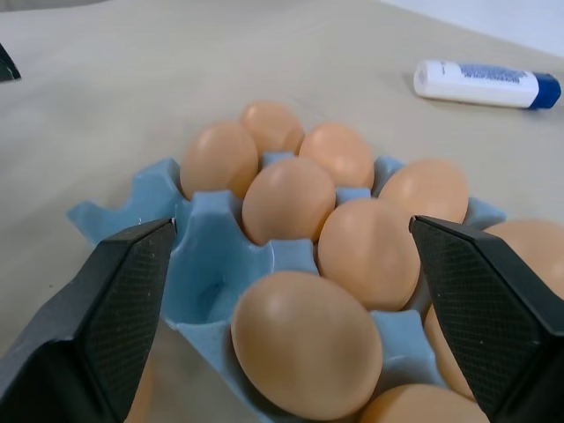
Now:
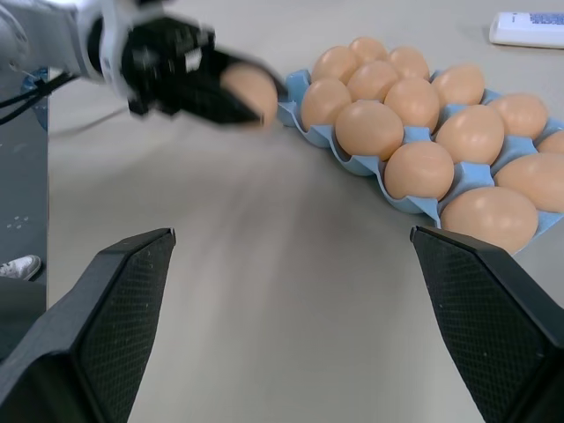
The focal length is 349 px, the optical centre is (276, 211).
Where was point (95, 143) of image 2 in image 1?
out of view
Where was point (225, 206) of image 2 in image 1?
out of view
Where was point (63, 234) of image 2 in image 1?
out of view
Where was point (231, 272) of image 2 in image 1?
out of view
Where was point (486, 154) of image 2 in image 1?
hidden
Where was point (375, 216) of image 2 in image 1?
out of view
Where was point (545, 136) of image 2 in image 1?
out of view
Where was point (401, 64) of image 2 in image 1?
[332, 155]
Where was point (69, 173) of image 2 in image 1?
out of view
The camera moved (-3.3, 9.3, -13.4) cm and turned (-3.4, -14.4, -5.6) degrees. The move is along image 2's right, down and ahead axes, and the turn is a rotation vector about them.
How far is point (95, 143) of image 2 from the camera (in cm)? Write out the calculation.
Match in image 1: out of view, so can't triangulate
Estimated depth ≈ 32.4 cm
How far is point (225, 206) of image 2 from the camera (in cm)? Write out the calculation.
Match in image 1: out of view, so can't triangulate
Estimated depth ≈ 25.3 cm
